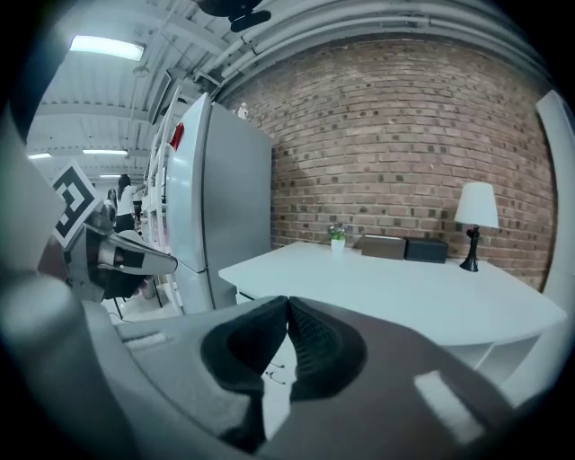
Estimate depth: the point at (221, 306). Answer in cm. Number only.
62.7
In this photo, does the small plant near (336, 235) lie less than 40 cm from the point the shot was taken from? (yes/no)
no
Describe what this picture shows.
A wide-angle view past a dark gripper shows a white table with a lamp, a small potted plant and dark boxes on it, next to a tall grey refrigerator and in front of a brick wall.
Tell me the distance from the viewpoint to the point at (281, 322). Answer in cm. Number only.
9.5
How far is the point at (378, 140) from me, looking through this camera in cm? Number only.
58.4
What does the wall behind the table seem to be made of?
Brick
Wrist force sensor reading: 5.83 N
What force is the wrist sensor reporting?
5.83 N
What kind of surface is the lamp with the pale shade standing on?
It is standing on a smooth white tabletop.
